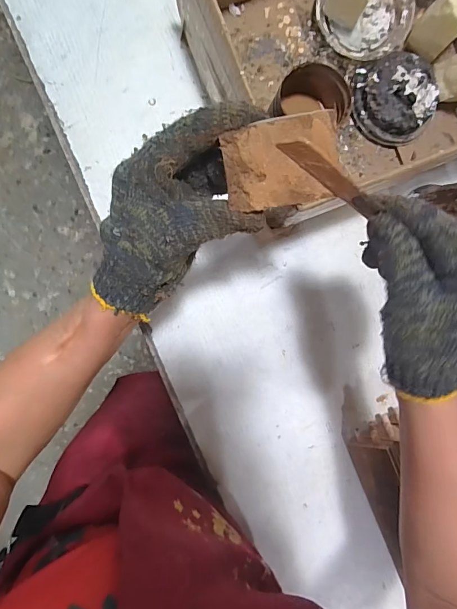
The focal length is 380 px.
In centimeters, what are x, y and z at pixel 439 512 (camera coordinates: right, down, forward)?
(15.4, 15.2, 27.8)

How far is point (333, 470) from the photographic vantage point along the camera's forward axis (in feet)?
1.540

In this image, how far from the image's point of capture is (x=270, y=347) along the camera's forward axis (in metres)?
0.449

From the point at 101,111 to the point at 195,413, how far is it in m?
0.349

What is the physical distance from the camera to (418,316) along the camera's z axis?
0.220 metres

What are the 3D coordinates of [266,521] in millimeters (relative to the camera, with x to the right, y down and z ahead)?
(45, 260, 463)

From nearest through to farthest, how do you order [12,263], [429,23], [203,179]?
[203,179] < [429,23] < [12,263]

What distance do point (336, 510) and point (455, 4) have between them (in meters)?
0.571

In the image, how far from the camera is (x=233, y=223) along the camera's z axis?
0.810 feet

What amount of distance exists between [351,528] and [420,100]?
51.8cm

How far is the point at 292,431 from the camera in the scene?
0.459m

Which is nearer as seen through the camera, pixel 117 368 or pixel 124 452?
pixel 124 452

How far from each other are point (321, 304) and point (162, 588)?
32.7cm

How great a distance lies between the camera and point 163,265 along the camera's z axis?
25.3cm

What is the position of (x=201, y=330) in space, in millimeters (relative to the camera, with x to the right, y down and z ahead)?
(-31, 29, 440)

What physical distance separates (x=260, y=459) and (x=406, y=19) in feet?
1.740

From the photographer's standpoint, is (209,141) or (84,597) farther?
(209,141)

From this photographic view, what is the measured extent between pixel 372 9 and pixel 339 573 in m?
0.674

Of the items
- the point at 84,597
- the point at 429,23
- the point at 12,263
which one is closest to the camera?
the point at 84,597

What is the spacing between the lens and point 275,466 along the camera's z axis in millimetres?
461

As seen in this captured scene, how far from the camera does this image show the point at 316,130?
21.9 cm

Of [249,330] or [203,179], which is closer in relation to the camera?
[203,179]

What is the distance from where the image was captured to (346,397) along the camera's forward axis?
0.464 metres
